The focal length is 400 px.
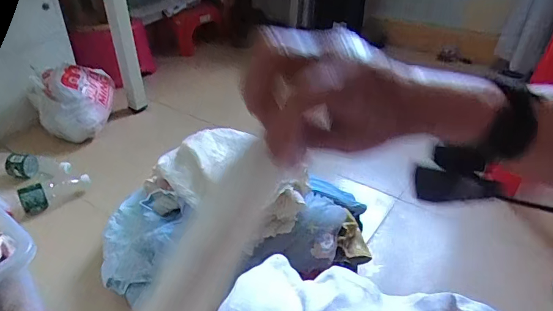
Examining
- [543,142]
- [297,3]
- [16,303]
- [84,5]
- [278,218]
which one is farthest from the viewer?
[297,3]

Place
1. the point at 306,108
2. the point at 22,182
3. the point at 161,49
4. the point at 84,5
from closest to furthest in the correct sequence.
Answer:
1. the point at 306,108
2. the point at 22,182
3. the point at 84,5
4. the point at 161,49

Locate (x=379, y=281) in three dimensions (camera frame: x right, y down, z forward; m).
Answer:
(0.221, 0.270, 0.861)

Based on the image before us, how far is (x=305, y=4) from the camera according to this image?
2.05m

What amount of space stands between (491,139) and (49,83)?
1.25m

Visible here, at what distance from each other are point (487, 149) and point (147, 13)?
1.66 metres

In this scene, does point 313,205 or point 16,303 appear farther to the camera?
point 313,205

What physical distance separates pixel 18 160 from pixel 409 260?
103.7cm

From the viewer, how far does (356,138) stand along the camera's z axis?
23.3cm

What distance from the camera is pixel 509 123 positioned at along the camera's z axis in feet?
0.89

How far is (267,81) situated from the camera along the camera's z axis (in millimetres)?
217

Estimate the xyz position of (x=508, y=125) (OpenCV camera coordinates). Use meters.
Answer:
(0.157, -0.021, 0.274)

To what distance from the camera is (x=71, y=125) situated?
3.981 ft

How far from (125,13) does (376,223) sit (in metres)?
0.97

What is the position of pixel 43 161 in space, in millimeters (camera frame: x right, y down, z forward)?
(-640, 16, 1102)

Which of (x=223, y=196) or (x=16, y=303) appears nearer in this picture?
(x=16, y=303)

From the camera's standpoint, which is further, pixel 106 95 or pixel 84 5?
pixel 84 5

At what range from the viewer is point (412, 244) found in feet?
3.12

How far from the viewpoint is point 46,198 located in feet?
3.28

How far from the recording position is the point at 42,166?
109.6cm

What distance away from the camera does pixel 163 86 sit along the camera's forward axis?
148.3cm

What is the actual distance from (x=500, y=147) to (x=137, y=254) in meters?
0.68

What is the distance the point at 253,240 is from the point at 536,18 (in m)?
1.63
